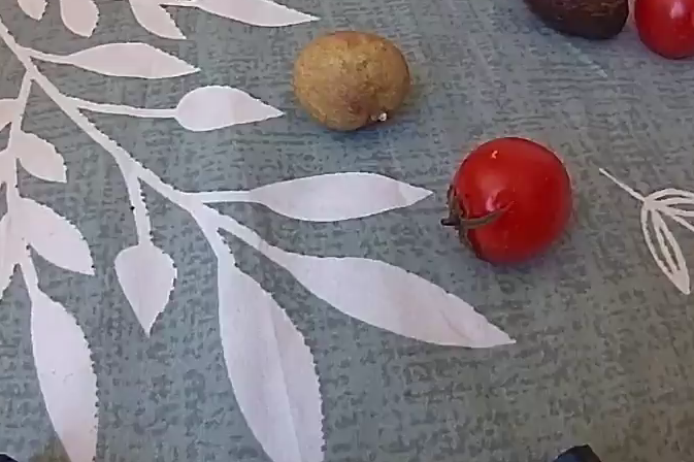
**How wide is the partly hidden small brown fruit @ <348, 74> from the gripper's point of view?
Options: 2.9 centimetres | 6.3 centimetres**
2.9 centimetres

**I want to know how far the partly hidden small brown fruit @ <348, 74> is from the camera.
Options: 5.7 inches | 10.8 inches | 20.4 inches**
5.7 inches

